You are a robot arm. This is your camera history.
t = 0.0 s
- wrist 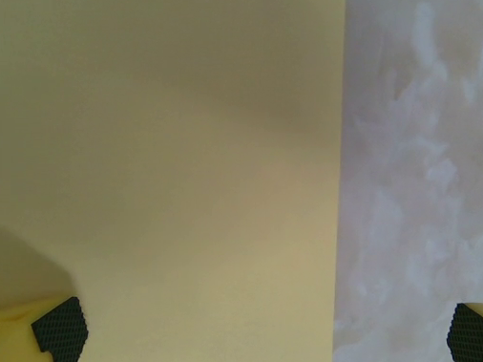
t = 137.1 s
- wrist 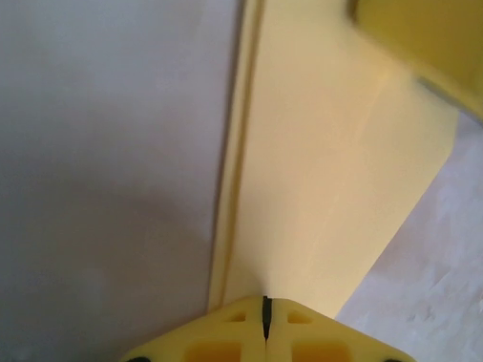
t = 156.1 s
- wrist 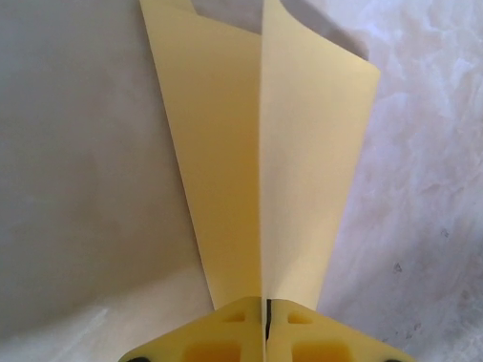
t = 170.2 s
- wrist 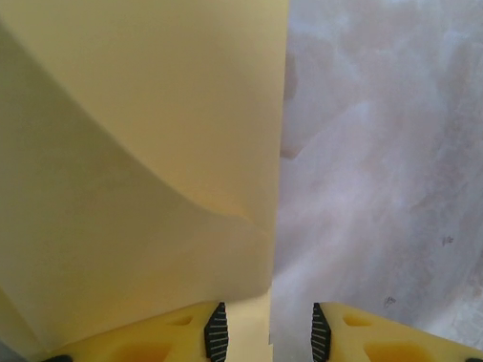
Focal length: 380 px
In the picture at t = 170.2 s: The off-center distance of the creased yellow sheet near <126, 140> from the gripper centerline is 24 millimetres left.
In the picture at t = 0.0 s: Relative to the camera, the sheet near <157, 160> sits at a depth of 102 millimetres.
